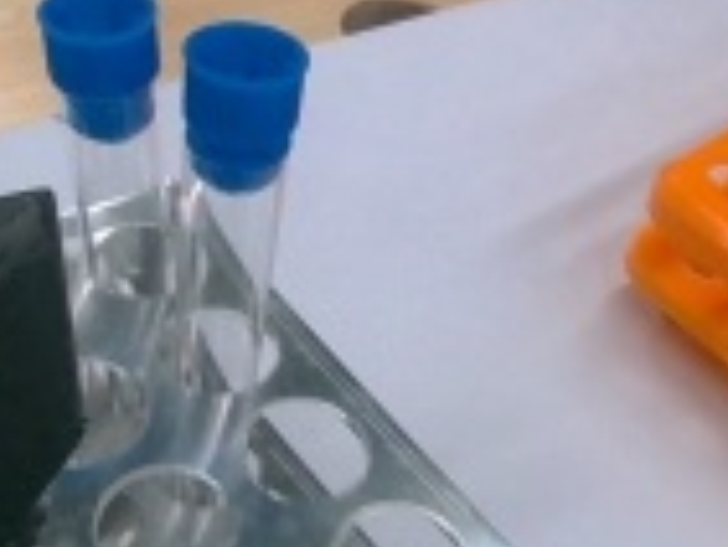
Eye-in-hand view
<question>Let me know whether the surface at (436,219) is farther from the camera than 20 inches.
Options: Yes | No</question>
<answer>No</answer>
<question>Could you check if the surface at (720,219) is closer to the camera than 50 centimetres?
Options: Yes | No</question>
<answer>Yes</answer>
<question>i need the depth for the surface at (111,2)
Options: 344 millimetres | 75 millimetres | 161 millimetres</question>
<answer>161 millimetres</answer>
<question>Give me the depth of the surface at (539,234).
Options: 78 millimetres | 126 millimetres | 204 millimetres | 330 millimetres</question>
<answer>330 millimetres</answer>
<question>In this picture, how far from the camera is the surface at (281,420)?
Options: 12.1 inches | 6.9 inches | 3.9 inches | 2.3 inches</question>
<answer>6.9 inches</answer>
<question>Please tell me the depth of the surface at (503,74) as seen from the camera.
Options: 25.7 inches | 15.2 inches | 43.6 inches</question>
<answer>15.2 inches</answer>
